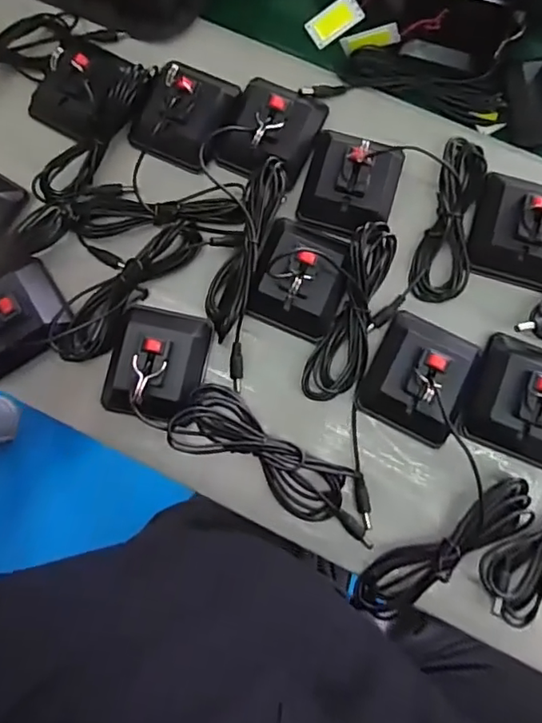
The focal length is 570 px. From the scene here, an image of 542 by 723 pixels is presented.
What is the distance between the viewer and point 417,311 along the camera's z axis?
1.379 ft

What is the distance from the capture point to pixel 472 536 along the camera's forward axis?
39.6 cm

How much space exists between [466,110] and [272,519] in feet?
1.160

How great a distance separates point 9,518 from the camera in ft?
3.414

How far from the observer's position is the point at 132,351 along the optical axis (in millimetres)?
386

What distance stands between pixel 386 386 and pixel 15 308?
264 mm

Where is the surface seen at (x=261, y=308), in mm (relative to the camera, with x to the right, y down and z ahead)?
(-8, -39, 406)

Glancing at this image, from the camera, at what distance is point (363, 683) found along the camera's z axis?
30.6 cm

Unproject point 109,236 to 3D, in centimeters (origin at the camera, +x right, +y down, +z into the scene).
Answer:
(-12.6, -9.8, 42.9)

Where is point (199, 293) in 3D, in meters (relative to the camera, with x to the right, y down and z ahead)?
(-0.054, -0.051, 0.419)

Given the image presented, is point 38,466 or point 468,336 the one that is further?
point 38,466

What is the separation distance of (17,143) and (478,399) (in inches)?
17.00

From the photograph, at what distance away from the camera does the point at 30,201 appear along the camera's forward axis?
419mm

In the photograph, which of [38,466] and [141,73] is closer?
[141,73]

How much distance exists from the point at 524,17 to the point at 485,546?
1.246 ft

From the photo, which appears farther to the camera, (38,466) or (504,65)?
(38,466)

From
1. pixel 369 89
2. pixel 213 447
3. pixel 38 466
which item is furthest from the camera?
pixel 38 466

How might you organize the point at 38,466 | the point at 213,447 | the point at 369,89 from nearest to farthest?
the point at 213,447
the point at 369,89
the point at 38,466

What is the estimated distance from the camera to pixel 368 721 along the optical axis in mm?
292

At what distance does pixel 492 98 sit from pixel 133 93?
0.922 feet

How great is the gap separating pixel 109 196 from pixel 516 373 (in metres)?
0.324

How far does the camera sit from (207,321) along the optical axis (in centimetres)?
41.2

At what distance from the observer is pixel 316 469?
1.321ft
